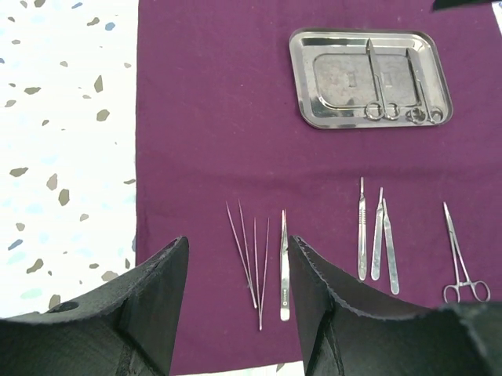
The lateral move that lines the hand up with the tray seen at (342,66) is 14.1 cm right.
To line the gripper up with the thin silver instrument seen at (456,250), it needs to move 28.4 cm right.
The gripper's remaining advance to be level with the thin silver instrument seen at (456,250) is 13.3 cm.
